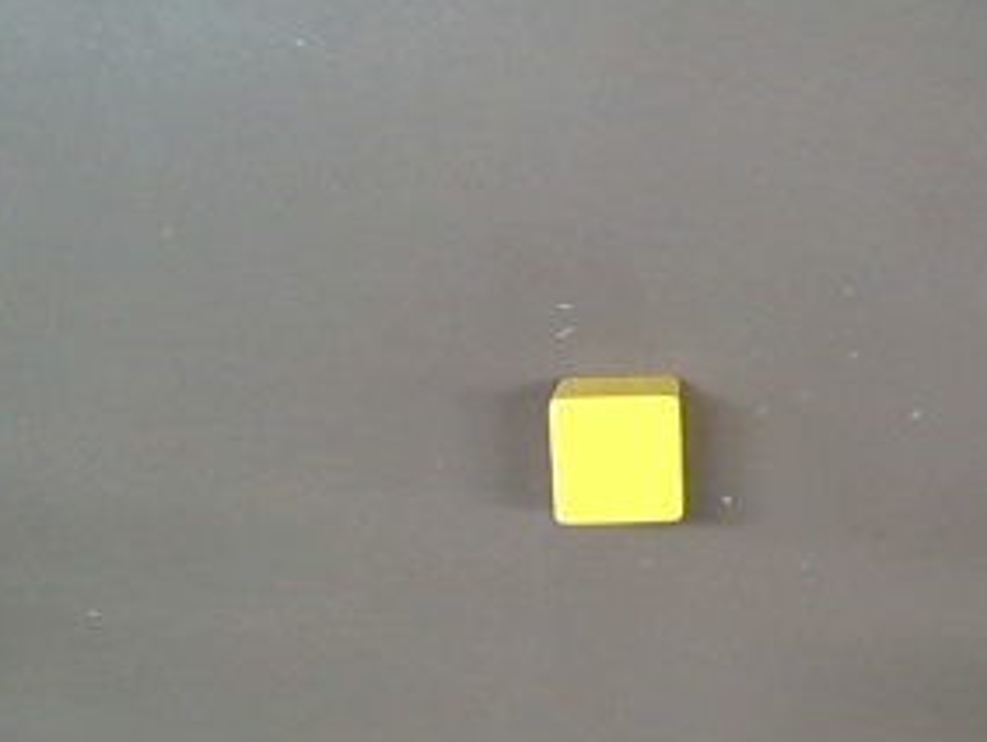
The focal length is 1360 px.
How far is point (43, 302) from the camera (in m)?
0.564
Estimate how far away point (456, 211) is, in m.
0.553
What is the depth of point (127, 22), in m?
0.544
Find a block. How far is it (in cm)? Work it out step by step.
Pixel: (621, 453)
Endpoints: (547, 451), (687, 451)
Span in the image = 687 - 547 = 140 px
Physical span: about 5.3 cm
Depth = focal length * physical span / span in the image = 1360 * 5.3 / 140 = 51.5 cm
